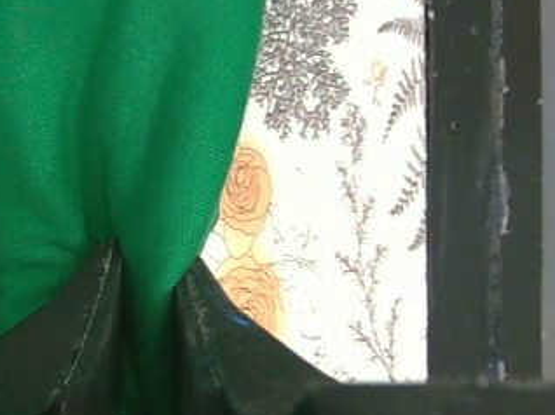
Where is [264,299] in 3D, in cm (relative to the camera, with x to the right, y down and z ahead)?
(-0.5, 2.9, 22.3)

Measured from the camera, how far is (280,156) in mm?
229

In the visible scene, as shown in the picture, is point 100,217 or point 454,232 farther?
point 454,232

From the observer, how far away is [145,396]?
0.125 meters

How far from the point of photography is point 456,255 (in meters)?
0.327

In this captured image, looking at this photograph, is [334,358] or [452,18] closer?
[334,358]

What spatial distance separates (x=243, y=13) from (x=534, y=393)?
0.111 m

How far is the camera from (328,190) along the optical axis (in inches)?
9.83

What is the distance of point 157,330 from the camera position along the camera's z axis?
0.408 ft

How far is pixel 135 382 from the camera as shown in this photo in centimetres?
12.5

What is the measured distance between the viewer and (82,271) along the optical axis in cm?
12.2

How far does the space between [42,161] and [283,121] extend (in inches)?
4.44

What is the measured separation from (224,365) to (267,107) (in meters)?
0.149

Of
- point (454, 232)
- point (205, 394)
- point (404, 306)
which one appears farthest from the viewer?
point (454, 232)

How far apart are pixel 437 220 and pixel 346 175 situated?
0.072 meters

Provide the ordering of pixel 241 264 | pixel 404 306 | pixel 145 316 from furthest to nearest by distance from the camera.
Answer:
pixel 404 306, pixel 241 264, pixel 145 316

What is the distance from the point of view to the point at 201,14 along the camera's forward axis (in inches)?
5.25

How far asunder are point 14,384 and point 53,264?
2.53 inches

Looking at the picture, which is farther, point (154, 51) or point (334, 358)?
point (334, 358)

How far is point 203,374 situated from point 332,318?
0.170 metres

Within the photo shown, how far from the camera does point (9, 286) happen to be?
13.6 centimetres

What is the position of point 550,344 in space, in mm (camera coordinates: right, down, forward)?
(150, 76, 416)

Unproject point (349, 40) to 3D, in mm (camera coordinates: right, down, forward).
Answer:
(26, -62, 261)
